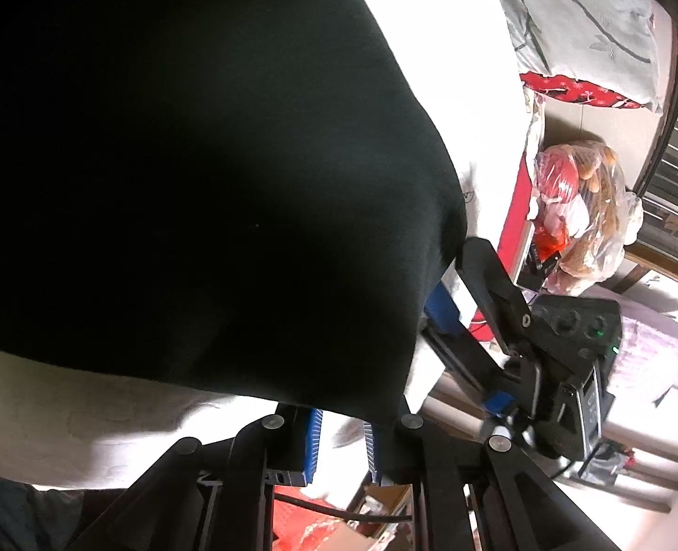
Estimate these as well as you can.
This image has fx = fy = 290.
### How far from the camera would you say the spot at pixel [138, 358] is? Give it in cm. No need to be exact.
6 cm

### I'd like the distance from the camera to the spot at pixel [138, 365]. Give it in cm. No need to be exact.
6 cm

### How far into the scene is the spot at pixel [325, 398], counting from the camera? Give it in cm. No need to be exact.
8 cm

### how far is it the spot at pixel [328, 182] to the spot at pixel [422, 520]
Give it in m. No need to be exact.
0.09 m

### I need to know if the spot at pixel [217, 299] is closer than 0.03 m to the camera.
no

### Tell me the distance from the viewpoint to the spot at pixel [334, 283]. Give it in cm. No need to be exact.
8 cm

